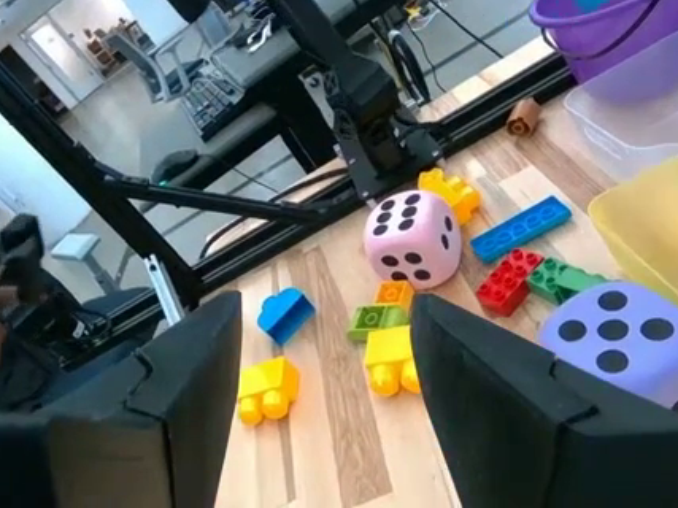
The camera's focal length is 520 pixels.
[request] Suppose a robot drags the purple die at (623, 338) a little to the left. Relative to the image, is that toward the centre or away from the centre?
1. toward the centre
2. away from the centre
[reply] 1. toward the centre
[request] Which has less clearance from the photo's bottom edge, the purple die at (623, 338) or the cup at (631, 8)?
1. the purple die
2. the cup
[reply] 1. the purple die
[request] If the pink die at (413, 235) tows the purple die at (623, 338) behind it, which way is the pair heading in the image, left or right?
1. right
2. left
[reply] 2. left
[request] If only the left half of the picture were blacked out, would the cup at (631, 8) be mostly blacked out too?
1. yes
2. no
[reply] 2. no
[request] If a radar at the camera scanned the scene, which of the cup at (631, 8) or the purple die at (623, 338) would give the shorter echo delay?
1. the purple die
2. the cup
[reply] 1. the purple die
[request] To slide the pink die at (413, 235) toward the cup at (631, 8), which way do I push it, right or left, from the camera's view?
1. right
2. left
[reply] 1. right
